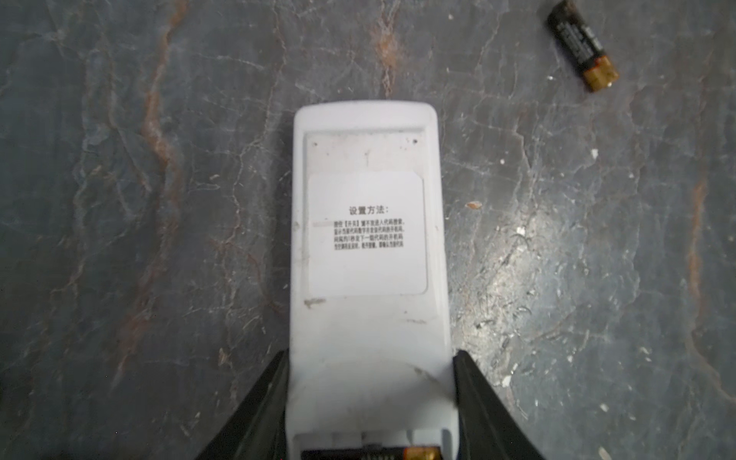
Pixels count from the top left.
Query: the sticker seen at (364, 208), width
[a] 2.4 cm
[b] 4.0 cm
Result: [b] 4.0 cm
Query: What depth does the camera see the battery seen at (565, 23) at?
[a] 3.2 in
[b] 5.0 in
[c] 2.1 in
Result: [b] 5.0 in
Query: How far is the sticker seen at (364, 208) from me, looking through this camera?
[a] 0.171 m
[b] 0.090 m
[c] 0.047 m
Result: [b] 0.090 m
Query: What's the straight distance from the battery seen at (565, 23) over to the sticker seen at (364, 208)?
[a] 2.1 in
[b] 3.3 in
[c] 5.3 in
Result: [c] 5.3 in
